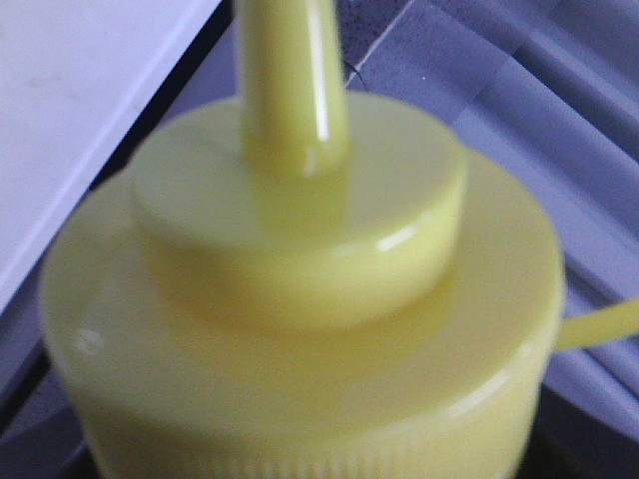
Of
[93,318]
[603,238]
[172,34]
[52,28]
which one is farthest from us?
[603,238]

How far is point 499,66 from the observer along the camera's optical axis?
81.5 cm

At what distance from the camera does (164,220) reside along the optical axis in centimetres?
6.1

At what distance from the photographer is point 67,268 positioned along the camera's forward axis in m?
0.068

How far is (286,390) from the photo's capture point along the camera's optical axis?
0.053 metres

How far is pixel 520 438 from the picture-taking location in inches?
2.55

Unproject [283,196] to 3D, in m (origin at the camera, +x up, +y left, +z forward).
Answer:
(0.004, 0.004, 0.064)

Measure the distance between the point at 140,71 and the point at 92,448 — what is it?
27.0cm

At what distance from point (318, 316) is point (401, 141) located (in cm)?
3.1

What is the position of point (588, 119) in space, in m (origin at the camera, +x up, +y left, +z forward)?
(0.186, -0.465, 0.848)

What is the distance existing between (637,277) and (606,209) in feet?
0.413

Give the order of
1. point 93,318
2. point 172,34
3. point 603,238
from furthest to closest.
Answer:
point 603,238 > point 172,34 > point 93,318

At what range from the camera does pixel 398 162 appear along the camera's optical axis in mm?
70

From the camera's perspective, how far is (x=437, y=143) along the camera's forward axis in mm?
75

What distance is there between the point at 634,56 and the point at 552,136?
192mm

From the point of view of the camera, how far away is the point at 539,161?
876 mm

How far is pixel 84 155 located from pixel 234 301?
0.925ft

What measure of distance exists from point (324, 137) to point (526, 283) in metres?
0.033

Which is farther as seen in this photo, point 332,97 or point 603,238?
point 603,238

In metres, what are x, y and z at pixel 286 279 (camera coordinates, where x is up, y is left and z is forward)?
(-0.006, 0.003, 0.057)

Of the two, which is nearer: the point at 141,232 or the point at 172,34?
the point at 141,232

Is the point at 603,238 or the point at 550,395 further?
the point at 603,238

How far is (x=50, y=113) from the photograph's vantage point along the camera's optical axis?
258 millimetres
